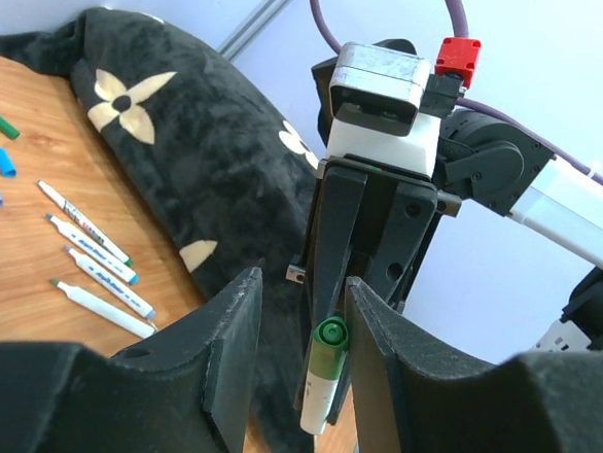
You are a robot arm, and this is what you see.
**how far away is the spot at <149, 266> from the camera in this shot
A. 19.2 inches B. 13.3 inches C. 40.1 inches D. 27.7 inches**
A

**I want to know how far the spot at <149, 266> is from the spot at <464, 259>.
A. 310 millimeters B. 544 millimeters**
B

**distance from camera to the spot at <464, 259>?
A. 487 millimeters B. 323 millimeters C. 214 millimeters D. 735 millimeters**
D

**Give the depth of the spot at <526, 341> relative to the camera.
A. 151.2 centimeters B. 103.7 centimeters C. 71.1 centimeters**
C

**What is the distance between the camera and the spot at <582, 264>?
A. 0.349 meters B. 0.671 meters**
B

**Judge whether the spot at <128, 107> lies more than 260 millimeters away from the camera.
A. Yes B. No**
A

